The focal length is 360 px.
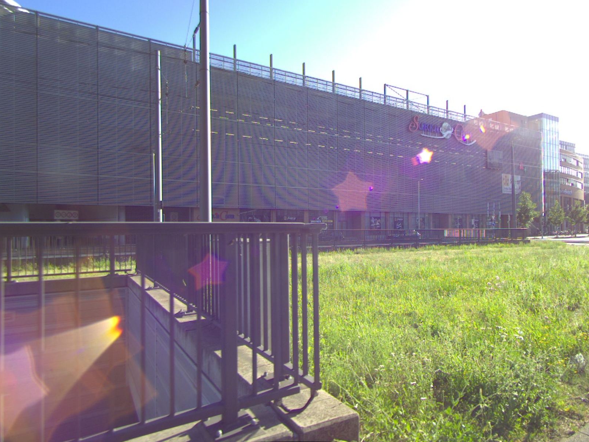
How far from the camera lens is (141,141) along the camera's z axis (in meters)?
42.0

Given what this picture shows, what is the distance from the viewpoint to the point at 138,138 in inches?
1652

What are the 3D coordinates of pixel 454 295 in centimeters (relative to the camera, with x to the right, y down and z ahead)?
(303, 136, 682)

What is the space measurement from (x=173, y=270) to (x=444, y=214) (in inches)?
2799

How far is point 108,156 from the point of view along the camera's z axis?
40149 millimetres

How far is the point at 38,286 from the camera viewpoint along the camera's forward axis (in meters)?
7.83

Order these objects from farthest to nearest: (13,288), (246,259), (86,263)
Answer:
(86,263)
(13,288)
(246,259)

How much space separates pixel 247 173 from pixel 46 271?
123ft

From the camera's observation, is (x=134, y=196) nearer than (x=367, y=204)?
Yes

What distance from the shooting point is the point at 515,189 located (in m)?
79.3

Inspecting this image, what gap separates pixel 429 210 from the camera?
218 ft

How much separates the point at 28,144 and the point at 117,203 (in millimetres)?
9799

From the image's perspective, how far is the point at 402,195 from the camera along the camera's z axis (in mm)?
63211

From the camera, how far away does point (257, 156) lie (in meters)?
49.0

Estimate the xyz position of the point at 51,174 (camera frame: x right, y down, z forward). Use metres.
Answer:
(-25.09, -4.61, 37.86)

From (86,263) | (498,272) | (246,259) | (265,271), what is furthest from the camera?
(86,263)

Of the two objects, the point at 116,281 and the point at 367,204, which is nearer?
the point at 116,281

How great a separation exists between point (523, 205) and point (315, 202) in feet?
133

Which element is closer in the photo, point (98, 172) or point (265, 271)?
point (265, 271)

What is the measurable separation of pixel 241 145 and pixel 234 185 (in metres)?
5.30

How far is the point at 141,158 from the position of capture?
1647 inches

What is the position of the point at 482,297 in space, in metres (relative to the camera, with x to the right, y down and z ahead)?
(3.42, 1.33, 6.54)

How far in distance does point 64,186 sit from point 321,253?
3211cm
